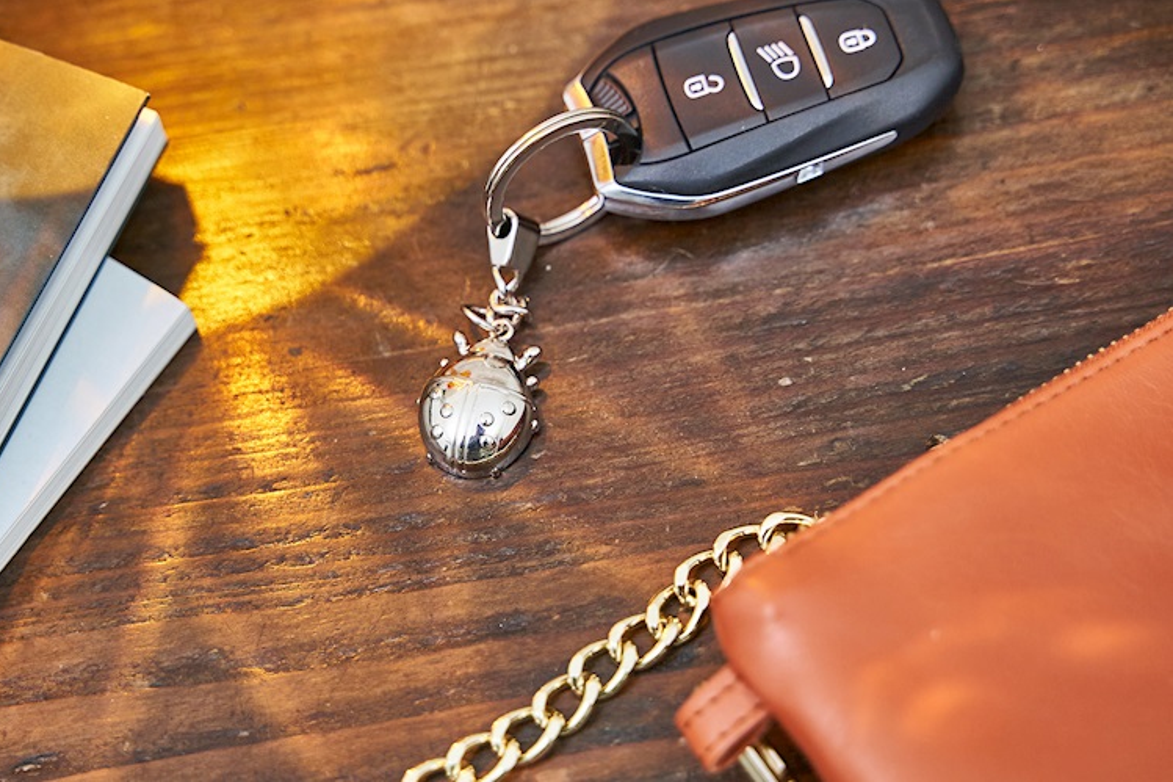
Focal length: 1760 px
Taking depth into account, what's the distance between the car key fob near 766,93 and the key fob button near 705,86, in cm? around 1.2 cm
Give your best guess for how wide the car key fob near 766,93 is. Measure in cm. around 3.6 cm
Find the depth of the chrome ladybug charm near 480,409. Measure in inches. around 12.5 in
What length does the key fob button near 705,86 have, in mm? around 21 mm
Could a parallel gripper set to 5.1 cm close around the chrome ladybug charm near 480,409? yes
